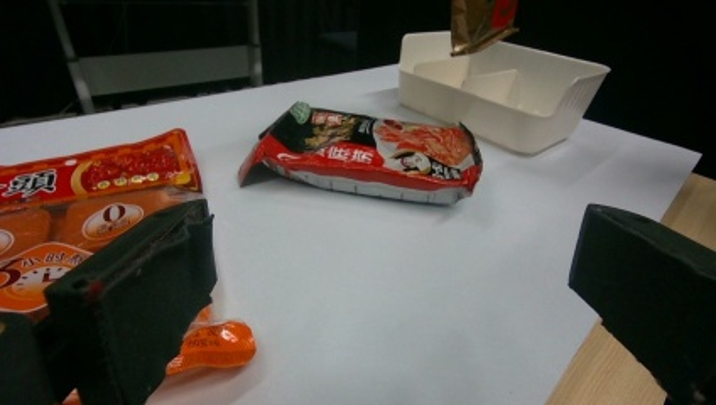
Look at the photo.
Where in the image do you see the counter, and how far from the camera (in m)?
column 406, row 321, 0.216 meters
Which sits in front relative to the camera, the surface at column 504, row 383 or the surface at column 257, row 46?
The surface at column 504, row 383, I think.
What depth does the camera see the surface at column 360, row 368 at, in m?
0.189 meters or so.
Give the pixel coordinates of an orange packet.
column 83, row 210
